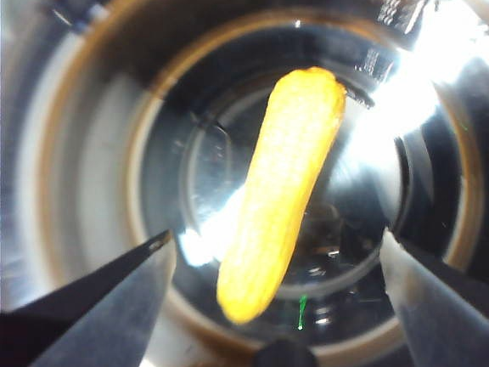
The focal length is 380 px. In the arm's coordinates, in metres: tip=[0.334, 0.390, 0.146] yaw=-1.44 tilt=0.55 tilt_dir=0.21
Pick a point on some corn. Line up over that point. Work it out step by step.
Corn: pixel (284, 188)
Spot straight below the gripper: (281, 238)
Gap right in the image ≈ 0.001 m
Gap up in the image ≈ 0.023 m
Image right, in the arm's axes = (cos(yaw), sin(yaw)) = (cos(-1.44), sin(-1.44)) = (0.130, -0.991)
Image up, in the arm's axes = (-sin(yaw), cos(yaw)) = (0.991, 0.130)
Move = gap right * image right + gap up * image up = 0.001 * (0.130, -0.991) + 0.023 * (0.991, 0.130) = (0.023, 0.002) m
New position = tip + move = (0.334, 0.390) + (0.023, 0.002) = (0.357, 0.392) m
Distance to move = sqrt(0.023^2 + 0.002^2) = 0.023 m
Lined up before moving (within 0.02 m)? 0.023 >= 0.02, so no
